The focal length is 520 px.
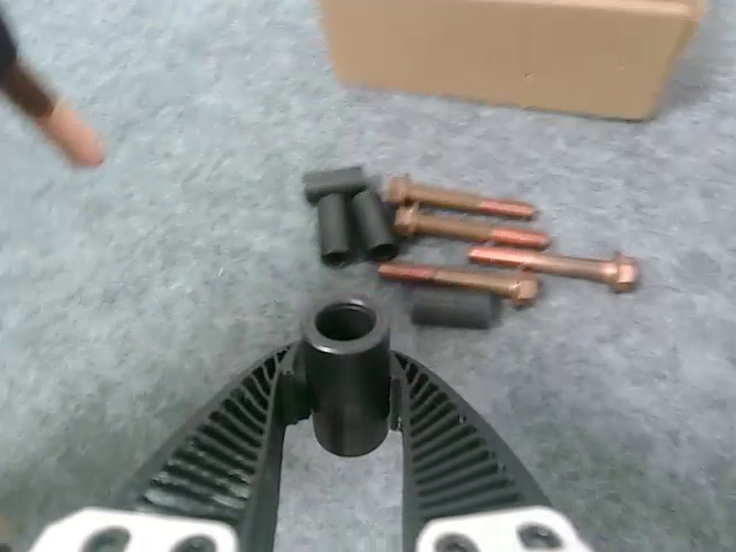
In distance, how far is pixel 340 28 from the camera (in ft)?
0.971

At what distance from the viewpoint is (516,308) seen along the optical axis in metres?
0.244

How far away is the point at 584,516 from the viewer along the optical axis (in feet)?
0.653

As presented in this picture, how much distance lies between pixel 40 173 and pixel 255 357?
195 millimetres

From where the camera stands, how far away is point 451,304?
0.758 ft

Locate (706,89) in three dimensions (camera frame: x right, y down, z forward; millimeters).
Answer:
(191, -109, 302)

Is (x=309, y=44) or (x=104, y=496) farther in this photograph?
(x=309, y=44)

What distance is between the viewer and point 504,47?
0.904 ft

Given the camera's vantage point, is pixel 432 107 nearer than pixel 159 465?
No

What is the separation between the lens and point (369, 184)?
28.6cm

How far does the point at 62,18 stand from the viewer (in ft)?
1.315

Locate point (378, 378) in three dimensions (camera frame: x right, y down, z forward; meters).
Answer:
(0.000, 0.023, 0.117)

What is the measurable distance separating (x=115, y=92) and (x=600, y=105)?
30.7 cm

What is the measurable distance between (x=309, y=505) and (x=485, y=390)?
0.087 metres

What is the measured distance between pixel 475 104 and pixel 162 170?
0.626ft

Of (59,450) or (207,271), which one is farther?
(207,271)

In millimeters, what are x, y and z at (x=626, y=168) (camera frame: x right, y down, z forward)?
(132, -58, 278)

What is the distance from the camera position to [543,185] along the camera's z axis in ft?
0.912

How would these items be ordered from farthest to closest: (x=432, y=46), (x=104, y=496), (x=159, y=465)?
(x=432, y=46) > (x=104, y=496) > (x=159, y=465)

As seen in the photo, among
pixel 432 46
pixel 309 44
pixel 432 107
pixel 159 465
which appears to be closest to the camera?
pixel 159 465

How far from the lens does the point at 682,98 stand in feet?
0.983

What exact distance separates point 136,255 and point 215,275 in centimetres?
4.8

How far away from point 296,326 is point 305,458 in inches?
2.43
